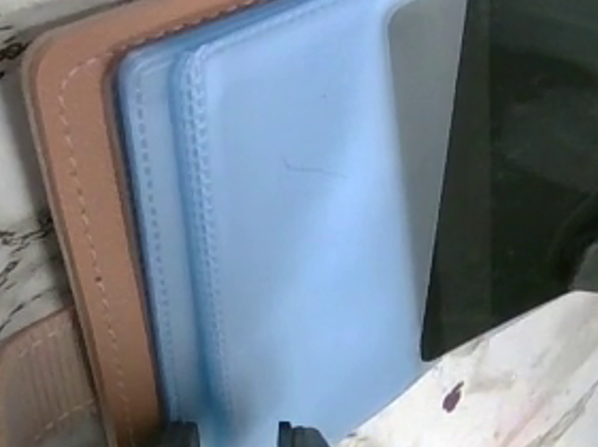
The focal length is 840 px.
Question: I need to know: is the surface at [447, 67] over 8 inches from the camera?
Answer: Nope

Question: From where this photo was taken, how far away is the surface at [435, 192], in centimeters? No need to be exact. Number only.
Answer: 16

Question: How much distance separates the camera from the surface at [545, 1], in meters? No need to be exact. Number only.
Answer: 0.15

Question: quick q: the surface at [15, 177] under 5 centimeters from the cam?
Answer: Nope

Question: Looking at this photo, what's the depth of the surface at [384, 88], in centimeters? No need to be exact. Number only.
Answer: 14

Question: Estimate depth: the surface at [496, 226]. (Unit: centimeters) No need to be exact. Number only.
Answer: 17

